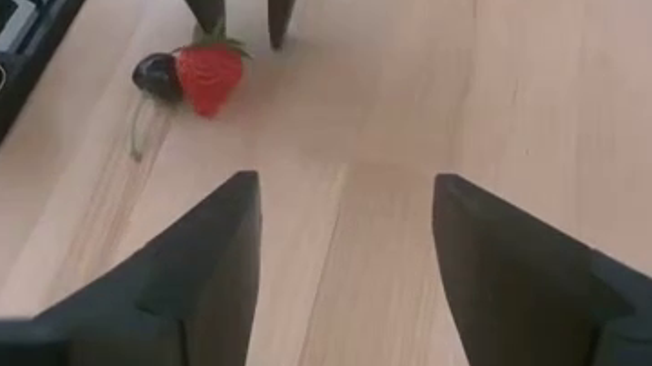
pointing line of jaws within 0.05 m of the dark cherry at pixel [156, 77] No
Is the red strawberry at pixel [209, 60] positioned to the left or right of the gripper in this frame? My answer: left.
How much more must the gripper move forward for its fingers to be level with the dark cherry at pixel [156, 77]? That'd be 0.186 m.
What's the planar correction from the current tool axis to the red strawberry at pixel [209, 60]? Go 0.053 m to the left and 0.023 m down.
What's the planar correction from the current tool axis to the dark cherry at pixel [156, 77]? The sideways and vertical offset from the gripper's axis to the dark cherry at pixel [156, 77] is 0.081 m to the left and 0.032 m down.
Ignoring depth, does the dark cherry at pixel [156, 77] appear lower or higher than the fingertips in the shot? In the shot, the dark cherry at pixel [156, 77] appears higher than the fingertips.
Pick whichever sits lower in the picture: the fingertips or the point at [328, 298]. In the picture, the point at [328, 298] appears lower than the fingertips.
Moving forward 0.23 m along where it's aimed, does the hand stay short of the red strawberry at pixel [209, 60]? No
